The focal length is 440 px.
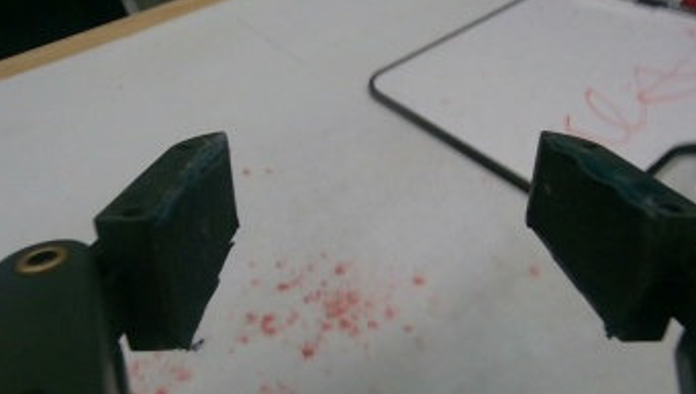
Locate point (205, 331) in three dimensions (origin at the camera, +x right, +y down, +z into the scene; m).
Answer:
(-0.055, 0.052, 0.172)

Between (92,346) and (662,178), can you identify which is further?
(662,178)

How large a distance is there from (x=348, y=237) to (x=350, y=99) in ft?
0.354

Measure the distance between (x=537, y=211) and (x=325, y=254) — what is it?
103mm

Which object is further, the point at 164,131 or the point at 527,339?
the point at 164,131

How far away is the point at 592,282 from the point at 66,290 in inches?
3.66

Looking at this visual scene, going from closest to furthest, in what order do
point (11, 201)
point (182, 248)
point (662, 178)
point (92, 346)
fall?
point (92, 346)
point (182, 248)
point (662, 178)
point (11, 201)

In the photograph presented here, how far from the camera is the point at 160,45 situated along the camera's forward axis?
355mm

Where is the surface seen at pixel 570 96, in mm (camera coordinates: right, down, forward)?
(124, -56, 241)

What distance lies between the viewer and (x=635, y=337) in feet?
0.263

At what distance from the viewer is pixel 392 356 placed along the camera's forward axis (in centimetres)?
15.7

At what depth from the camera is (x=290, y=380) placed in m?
0.156

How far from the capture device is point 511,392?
0.143 m

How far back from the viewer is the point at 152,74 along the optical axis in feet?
1.056

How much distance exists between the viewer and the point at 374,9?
1.170ft

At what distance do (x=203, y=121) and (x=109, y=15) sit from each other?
5.045 feet

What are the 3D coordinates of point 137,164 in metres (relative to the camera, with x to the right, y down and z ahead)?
(-0.117, -0.018, 0.250)

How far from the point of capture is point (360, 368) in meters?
0.155

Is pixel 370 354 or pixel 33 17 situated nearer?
pixel 370 354

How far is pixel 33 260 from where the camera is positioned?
73 mm

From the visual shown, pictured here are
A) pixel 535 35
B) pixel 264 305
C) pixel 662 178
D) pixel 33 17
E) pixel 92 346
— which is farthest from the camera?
pixel 33 17

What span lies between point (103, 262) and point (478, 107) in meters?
0.213
